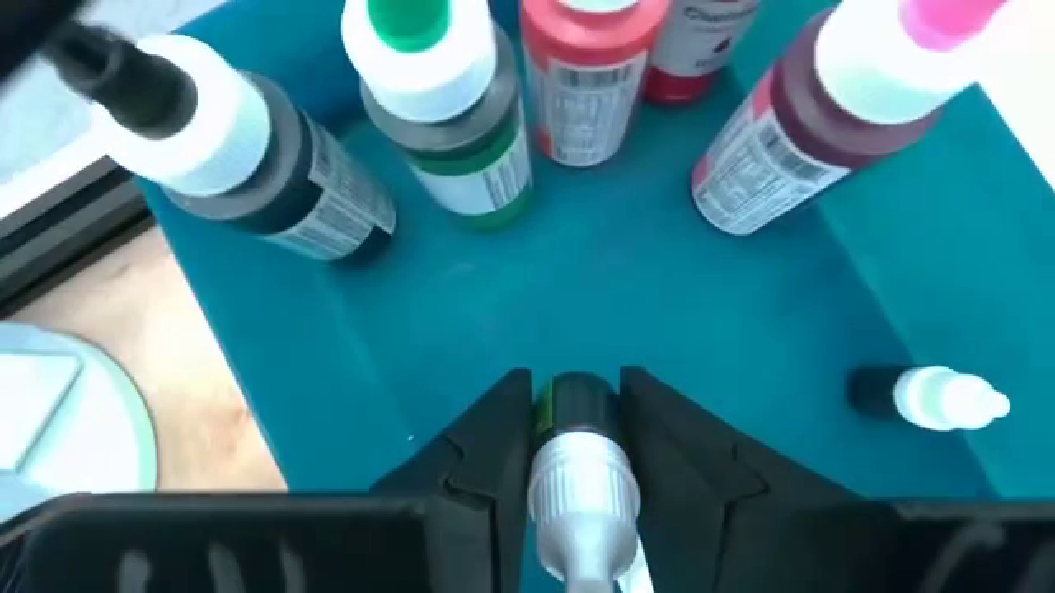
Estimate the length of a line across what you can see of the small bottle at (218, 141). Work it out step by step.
Actual size ≈ 3.1 cm
Edge pixels: (175, 203), (262, 80)
Size in the image = √((262 - 175)² + (203 - 80)²) = 151 px
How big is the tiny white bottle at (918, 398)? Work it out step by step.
Actual size ≈ 4.6 cm
Edge pixels: (849, 398), (1008, 398)
Size in the image = 1008 - 849 = 159 px
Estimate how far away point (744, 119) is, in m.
0.142
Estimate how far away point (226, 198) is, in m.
0.110
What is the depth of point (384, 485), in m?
0.062
